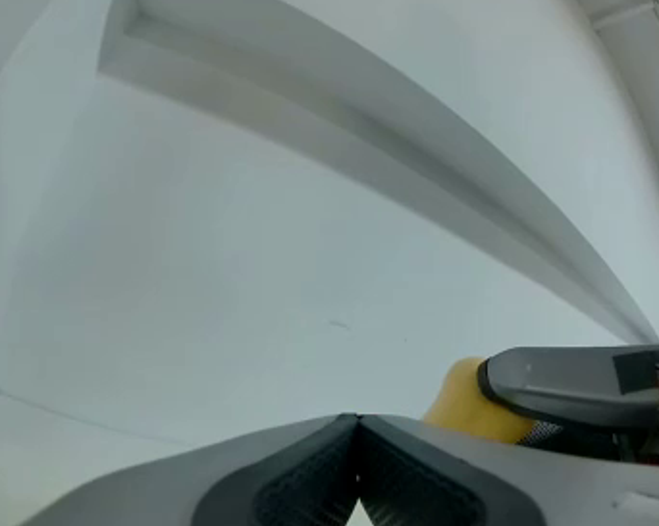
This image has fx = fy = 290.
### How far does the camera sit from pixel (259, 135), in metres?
0.515 metres.

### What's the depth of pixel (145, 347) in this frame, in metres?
0.427 metres.

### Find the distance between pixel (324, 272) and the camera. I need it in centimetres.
55.9 centimetres.

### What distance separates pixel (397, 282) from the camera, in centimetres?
62.5 centimetres.

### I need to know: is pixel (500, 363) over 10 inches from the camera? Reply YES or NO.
NO.

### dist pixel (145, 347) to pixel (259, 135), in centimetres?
41.9 centimetres.

